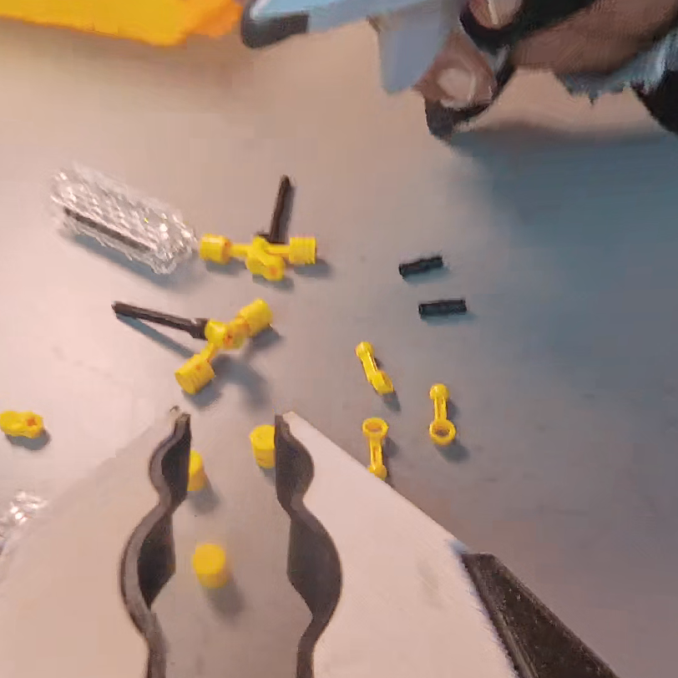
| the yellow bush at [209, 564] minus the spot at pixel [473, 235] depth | -0.116 m. |
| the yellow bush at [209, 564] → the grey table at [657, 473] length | 0.133 m. |
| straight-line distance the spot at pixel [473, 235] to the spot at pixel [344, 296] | 0.059 m. |
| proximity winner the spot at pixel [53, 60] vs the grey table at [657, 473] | The grey table at [657, 473]. |
